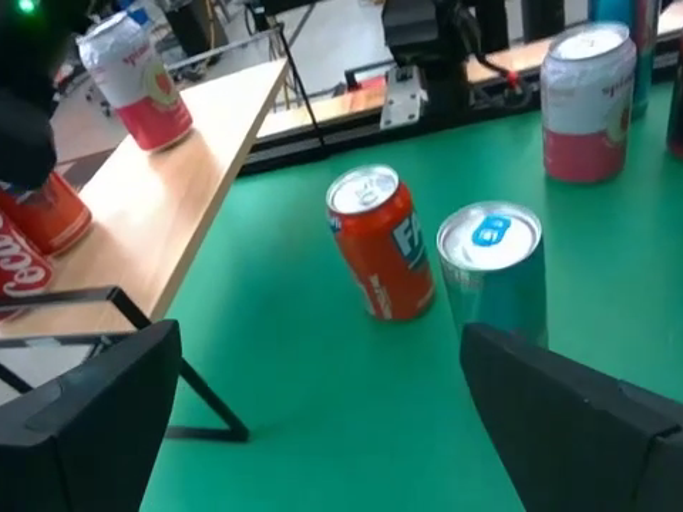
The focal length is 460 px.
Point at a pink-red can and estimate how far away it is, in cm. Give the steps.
Location: (137, 87)
Edge pixels: (107, 100), (164, 67)
Size in pixels = √((164 − 107)² + (100 − 67)²) = 66 px
Physical size ≈ 6.2 cm
Distance = focal length × physical size / size in pixels = 460 × 6.2 / 66 = 43.2 cm
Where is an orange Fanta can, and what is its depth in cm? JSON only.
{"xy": [382, 243], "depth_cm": 33.5}
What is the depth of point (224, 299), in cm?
51.1
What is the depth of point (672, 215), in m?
0.366
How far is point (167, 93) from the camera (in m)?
0.451
